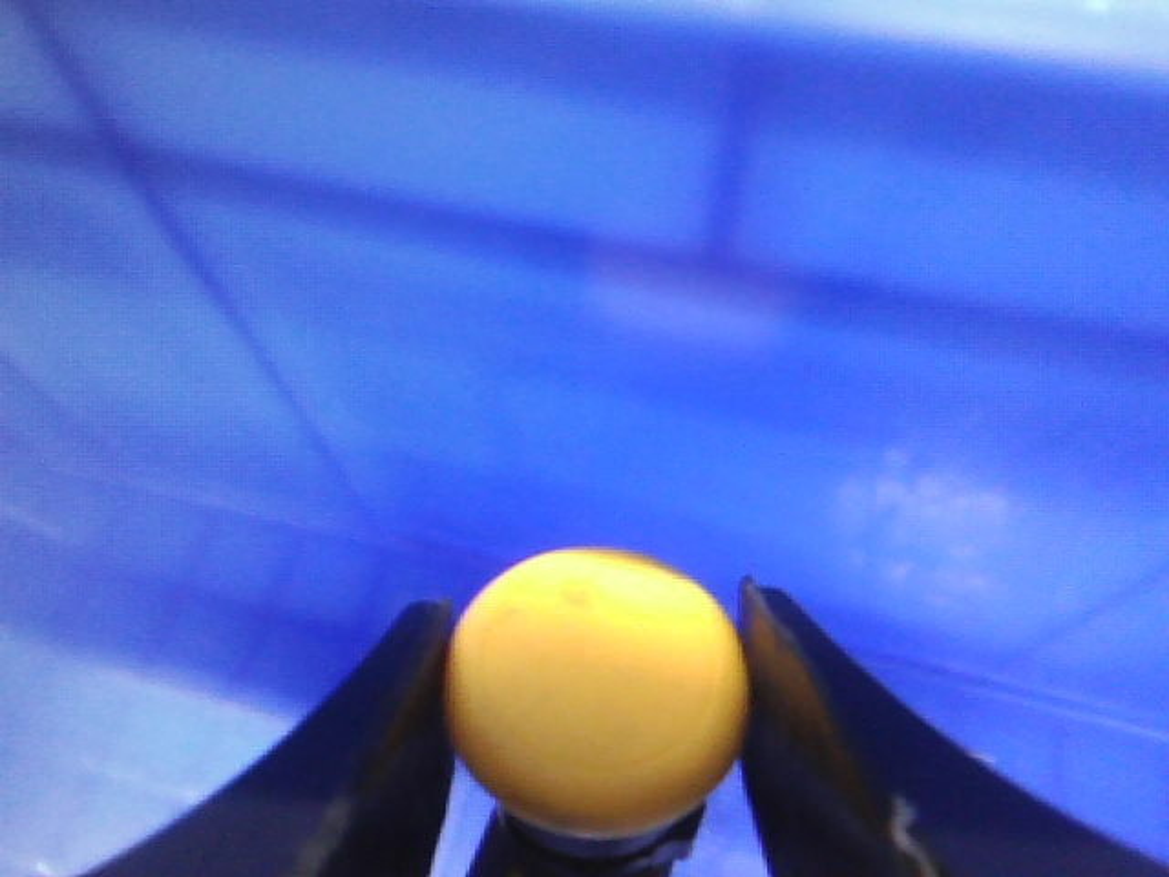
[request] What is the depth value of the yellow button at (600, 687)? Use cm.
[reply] Maybe 8.7 cm.
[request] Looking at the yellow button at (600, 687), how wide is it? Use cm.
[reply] 3.1 cm or so.
